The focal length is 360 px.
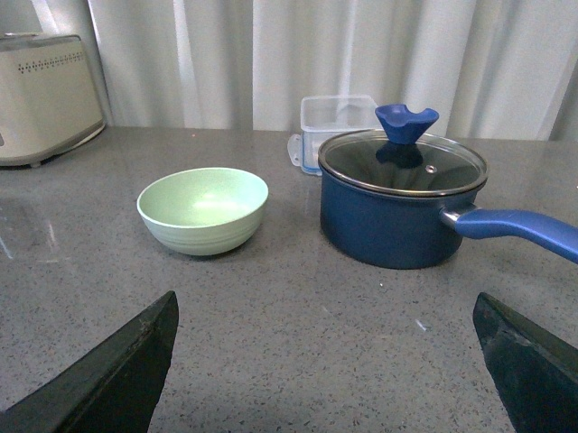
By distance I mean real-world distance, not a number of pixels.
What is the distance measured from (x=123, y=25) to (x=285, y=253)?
578 mm

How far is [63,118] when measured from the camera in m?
0.621

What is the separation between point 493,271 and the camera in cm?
35.2

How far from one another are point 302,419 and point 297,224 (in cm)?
23.6

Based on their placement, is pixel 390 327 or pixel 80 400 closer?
pixel 80 400

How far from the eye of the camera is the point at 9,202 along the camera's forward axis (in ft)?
1.583

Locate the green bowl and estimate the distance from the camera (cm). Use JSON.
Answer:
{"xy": [204, 209], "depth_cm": 42.6}

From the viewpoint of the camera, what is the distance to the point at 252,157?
617 mm

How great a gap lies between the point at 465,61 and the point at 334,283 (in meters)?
0.559

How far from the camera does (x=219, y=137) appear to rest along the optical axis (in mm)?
714

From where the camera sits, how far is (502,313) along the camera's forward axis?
8.9cm

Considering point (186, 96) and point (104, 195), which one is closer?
point (104, 195)

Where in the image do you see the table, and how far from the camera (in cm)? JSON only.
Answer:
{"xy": [298, 360], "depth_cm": 26.3}

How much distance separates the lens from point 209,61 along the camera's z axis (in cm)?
69.2

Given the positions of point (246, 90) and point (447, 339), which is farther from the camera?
point (246, 90)

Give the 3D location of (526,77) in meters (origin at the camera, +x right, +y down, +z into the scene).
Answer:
(0.436, -0.264, 0.653)

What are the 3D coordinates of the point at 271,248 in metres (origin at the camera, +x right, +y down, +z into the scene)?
(-0.019, 0.030, 0.386)

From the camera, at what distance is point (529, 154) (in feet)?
2.080

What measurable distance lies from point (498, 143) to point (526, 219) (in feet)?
1.644
